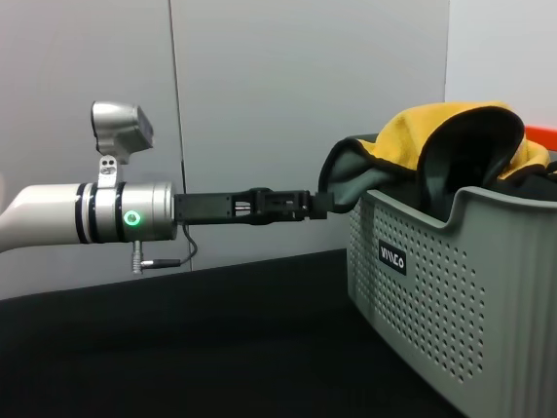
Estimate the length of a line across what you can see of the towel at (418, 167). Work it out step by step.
Real size ~ 18.6 cm
Endpoints: (333, 209), (519, 119)
Apparent size = sqrt((519 - 333)**2 + (209 - 119)**2) = 207 px
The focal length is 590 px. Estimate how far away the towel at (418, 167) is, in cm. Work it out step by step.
Depth = focal length * real size / apparent size = 590 * 18.6 / 207 = 53.0 cm
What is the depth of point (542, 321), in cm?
38.7
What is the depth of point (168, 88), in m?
0.741
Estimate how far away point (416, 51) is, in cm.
84.6
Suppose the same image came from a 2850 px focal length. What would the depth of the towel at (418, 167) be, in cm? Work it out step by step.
Depth = focal length * real size / apparent size = 2850 * 18.6 / 207 = 256.1 cm
